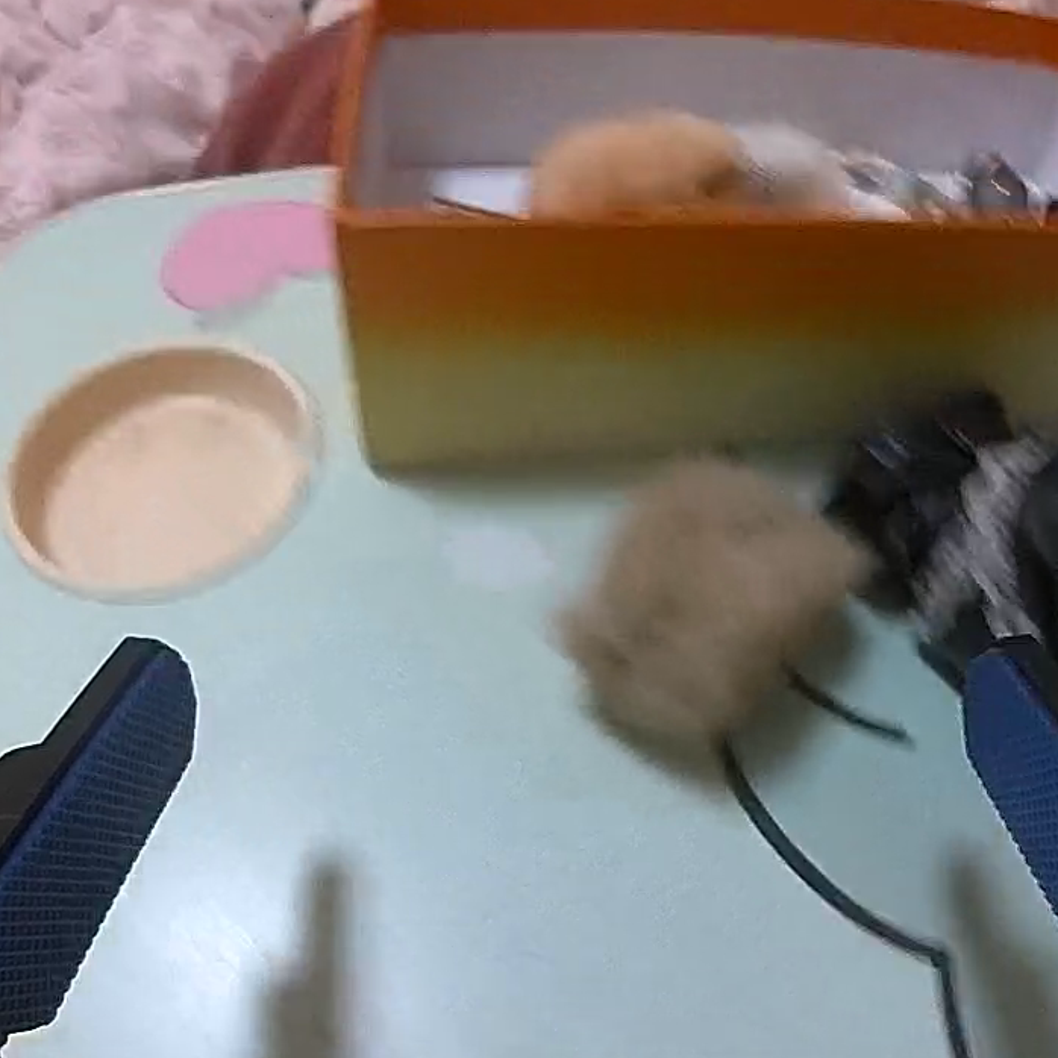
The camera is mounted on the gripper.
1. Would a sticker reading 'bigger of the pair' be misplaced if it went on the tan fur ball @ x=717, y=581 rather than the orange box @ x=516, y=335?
yes
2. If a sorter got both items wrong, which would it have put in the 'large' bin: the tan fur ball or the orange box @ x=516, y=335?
the tan fur ball
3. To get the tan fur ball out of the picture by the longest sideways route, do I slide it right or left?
left
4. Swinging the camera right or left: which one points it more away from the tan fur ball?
left
